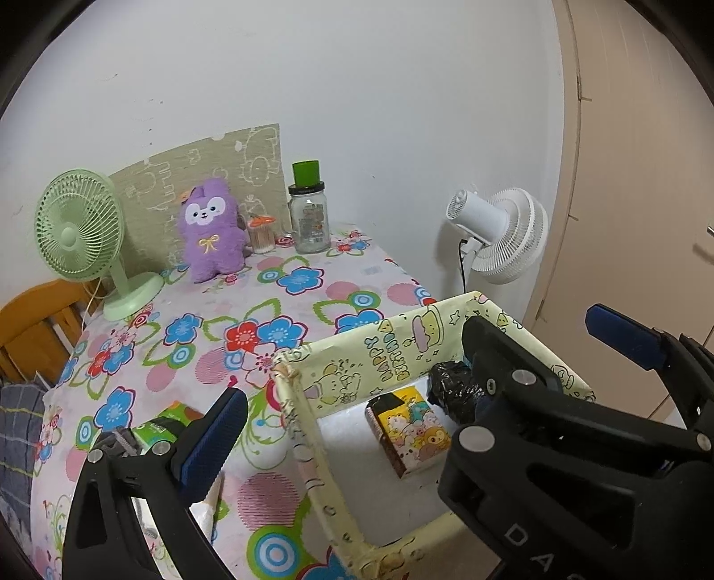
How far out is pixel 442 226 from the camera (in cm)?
80.3

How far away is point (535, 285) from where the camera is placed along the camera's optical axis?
3.630ft

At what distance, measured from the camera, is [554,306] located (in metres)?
1.020

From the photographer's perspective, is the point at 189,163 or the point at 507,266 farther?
the point at 507,266

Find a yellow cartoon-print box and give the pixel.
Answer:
(308, 428)

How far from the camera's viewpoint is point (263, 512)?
0.174m

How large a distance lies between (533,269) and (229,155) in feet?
4.046

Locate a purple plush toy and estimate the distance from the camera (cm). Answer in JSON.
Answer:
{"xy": [210, 230], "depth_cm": 46.1}

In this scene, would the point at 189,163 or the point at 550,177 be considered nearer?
the point at 189,163

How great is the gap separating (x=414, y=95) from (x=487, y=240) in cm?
43.8

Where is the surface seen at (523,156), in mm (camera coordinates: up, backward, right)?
(559, -744, 589)

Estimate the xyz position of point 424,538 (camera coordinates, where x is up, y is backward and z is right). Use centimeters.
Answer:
(-10.3, -9.1, 2.9)

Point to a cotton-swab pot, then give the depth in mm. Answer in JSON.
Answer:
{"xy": [261, 234], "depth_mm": 547}

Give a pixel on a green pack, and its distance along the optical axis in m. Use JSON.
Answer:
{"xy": [165, 431], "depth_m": 0.191}

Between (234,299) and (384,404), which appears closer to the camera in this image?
(384,404)

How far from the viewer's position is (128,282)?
0.445 metres

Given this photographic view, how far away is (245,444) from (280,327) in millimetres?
175

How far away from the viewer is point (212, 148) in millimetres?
462

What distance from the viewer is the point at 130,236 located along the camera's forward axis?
47.4 centimetres

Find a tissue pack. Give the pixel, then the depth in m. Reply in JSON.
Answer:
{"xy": [411, 431], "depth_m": 0.206}

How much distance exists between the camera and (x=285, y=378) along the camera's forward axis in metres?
0.174

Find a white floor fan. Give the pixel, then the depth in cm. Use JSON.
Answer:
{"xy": [500, 232], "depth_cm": 63.3}

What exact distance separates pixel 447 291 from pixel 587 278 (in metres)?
0.606
